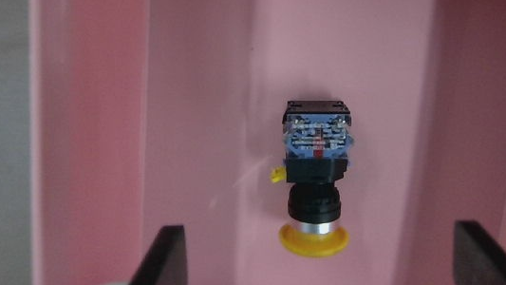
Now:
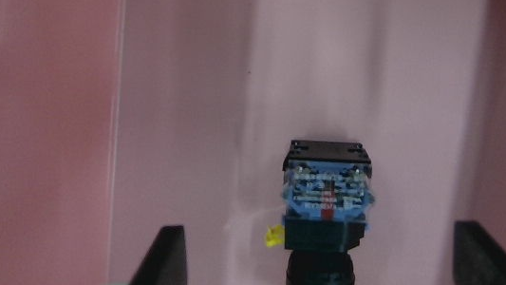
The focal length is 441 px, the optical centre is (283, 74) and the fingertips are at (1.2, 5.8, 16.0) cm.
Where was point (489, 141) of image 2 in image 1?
[443, 94]
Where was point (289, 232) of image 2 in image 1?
[289, 169]
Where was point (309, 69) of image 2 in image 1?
[300, 44]
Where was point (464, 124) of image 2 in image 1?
[423, 83]
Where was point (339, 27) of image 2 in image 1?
[323, 9]
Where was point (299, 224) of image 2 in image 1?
[297, 163]
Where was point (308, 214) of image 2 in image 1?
[303, 154]
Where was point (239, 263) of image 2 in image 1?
[249, 202]
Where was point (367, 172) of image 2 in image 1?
[348, 120]
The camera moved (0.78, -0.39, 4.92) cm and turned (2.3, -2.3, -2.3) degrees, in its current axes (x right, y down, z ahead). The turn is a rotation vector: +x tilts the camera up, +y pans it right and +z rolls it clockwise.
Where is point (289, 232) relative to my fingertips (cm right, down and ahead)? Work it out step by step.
Match in image 1: (289, 169)
Lens distortion: small
Corrected for the turn = (289, 169) rotated by (-2.3, 2.3, 2.3) degrees = (303, 188)
Shift in y = 188 - 232 = -44 px
Pixels from centre = 188 - 74 = 114 px
Depth = (focal length * move down - pixels from centre * move ahead) / shift = (441 * (-0.39) - 114 * 4.92) / (-44) = (-171.99 - 560.88) / (-44) = -732.87 / (-44) = 16.7 cm
Right of the camera = (x - centre x) * depth / focal length = (289 - 283) * 16.7 / 441 = 0.2 cm
Down from the camera = (y - centre y) * depth / focal length = (232 - 74) * 16.7 / 441 = 6.0 cm
From the fingertips = (right, down, depth) - fingertips = (0.2, 6.0, 16.7) - (1.2, 5.8, 16.0) = (-1.0, 0.2, 0.7) cm
Between the fingers? maybe
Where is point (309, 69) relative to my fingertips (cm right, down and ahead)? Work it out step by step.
Match in image 1: (300, 44)
Lens distortion: small, but the parallax is too slight for a reliable depth
Depth by eye ~ 19.2 cm
Right of the camera = (x - centre x) * depth / focal length = (309 - 283) * 19.2 / 441 = 1.1 cm
Down from the camera = (y - centre y) * depth / focal length = (69 - 74) * 19.2 / 441 = -0.2 cm
From the fingertips = (right, down, depth) - fingertips = (1.1, -0.2, 19.2) - (1.2, 5.8, 16.0) = (-0.1, -6.0, 3.2) cm
Between the fingers? no
